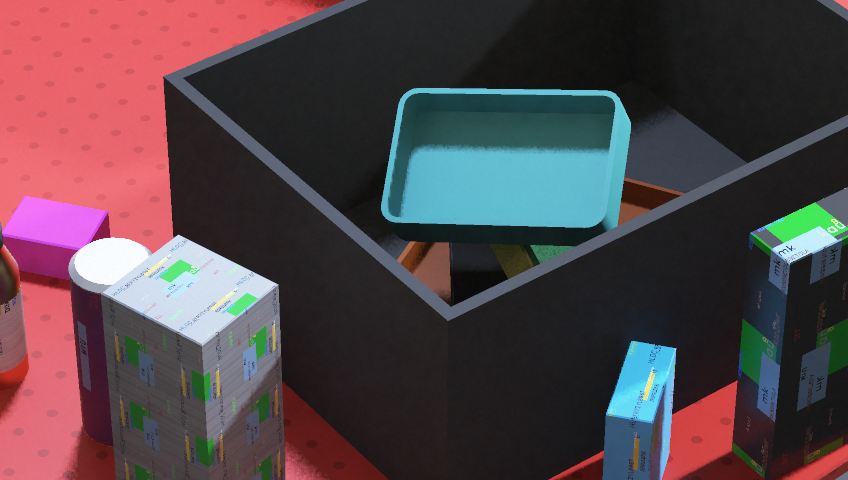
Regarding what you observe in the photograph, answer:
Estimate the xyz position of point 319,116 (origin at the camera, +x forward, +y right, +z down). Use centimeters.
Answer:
(209.2, -7.0, -8.2)

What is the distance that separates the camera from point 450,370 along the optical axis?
1835 mm

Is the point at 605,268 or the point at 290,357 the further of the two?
the point at 290,357

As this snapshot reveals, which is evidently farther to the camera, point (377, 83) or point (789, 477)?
point (377, 83)

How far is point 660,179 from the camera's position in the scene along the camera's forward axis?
218.6 cm

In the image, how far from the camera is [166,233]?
2144 mm

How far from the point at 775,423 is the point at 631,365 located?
98mm

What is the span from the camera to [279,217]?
1937 millimetres

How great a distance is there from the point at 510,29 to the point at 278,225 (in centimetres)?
30.1

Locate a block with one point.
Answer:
(51, 234)

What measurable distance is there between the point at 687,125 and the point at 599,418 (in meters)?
0.350

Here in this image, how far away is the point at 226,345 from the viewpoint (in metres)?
1.782

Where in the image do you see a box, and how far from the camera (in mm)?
[640, 414], 1867 mm

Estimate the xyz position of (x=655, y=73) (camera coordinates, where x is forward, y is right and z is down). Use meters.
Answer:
(2.252, 0.166, -0.119)

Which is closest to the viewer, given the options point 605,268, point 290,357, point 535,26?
point 605,268

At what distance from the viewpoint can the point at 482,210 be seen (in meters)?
1.988

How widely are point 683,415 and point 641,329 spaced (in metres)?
0.094

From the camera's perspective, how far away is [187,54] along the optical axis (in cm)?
230.7

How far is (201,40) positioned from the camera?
7.615 feet
